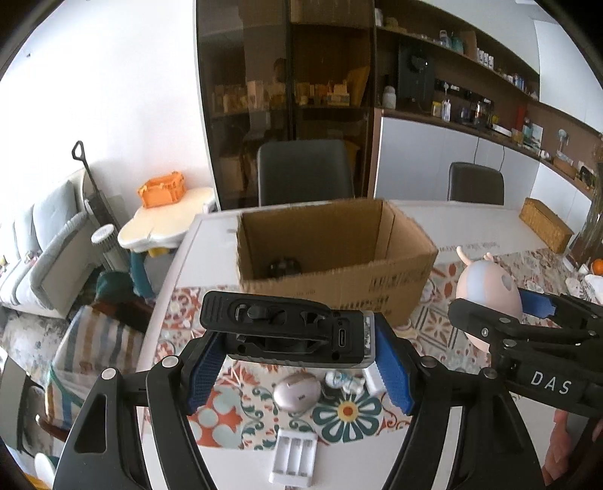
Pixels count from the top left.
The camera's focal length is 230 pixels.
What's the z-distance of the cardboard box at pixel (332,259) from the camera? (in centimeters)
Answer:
40.6 centimetres
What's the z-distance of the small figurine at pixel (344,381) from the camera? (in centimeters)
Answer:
25.8 centimetres
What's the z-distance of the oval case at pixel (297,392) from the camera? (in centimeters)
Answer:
24.5 centimetres
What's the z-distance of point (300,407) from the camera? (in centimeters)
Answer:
23.5 centimetres
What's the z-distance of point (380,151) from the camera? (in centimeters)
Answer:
99.6 centimetres
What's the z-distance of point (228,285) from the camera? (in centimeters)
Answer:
42.5 centimetres
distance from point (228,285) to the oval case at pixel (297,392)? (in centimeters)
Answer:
24.9 centimetres
